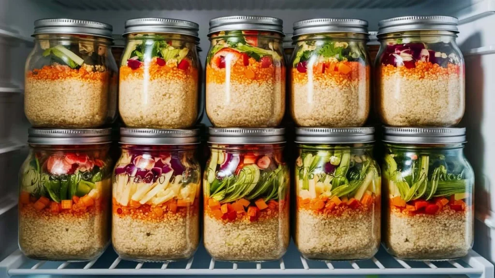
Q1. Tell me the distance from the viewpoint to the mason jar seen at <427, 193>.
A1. roughly 58.7 centimetres

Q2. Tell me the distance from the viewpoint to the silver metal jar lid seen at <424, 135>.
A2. roughly 59.6 centimetres

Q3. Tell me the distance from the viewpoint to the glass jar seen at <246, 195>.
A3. roughly 58.6 centimetres

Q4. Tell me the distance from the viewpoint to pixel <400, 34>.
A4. roughly 61.5 centimetres

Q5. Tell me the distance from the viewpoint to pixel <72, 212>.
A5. roughly 59.4 centimetres

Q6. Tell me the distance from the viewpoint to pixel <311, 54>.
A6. roughly 60.6 centimetres

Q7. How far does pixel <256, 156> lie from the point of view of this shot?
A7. roughly 60.4 centimetres

